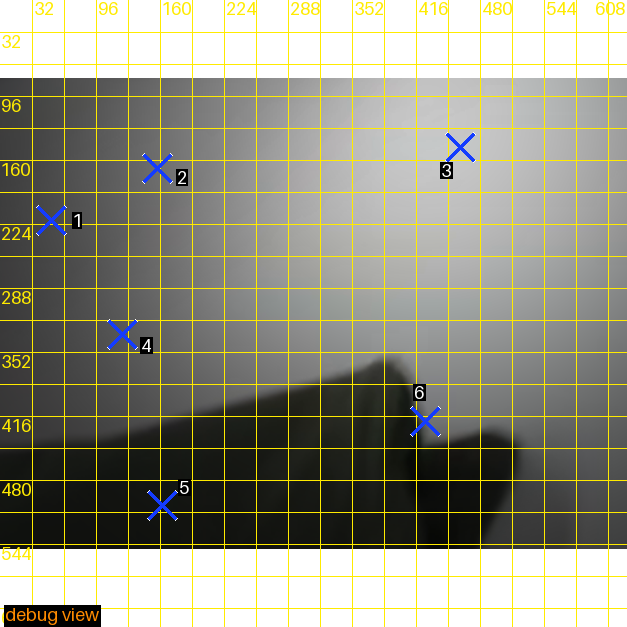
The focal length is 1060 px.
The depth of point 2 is 29.6 in.
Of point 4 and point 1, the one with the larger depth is point 1.
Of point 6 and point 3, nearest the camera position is point 6.
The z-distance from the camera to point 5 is 14.2 in.
